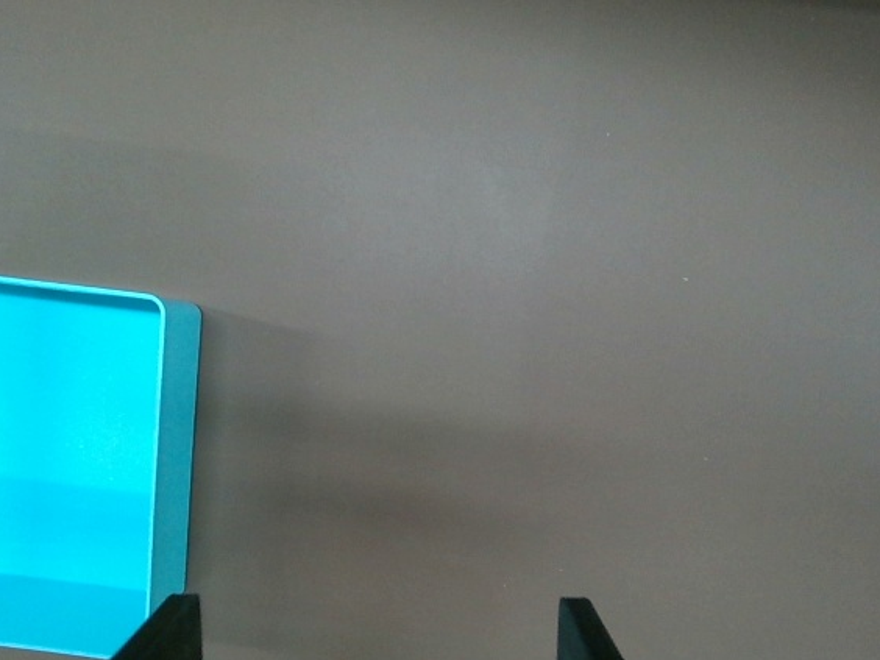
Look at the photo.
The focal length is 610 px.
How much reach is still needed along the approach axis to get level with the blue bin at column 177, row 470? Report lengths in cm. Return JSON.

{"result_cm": 38.6}

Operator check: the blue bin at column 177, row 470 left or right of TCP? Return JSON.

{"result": "left"}

